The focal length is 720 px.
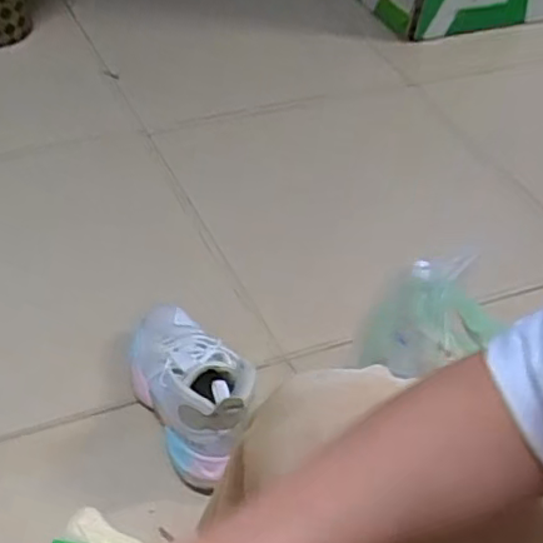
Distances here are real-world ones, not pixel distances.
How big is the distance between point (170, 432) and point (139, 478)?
0.075m

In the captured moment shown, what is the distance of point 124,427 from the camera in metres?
0.937

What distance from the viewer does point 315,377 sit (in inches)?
16.79

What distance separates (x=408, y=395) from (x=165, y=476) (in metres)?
0.598

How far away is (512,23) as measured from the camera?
2010mm

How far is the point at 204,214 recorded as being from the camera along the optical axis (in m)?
1.827

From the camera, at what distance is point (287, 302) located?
7.079 feet

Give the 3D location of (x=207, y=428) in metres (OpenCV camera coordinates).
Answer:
(-0.077, 0.185, 0.823)

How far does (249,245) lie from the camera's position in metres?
1.940

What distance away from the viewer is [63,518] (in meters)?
0.830

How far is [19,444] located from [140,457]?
6.28 inches

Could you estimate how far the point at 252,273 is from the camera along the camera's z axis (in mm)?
2025

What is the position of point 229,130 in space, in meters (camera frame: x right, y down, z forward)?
(-0.097, -0.285, 1.599)

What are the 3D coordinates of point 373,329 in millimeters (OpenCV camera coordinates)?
(115, 72, 856)

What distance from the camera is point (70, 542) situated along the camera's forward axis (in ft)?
2.354
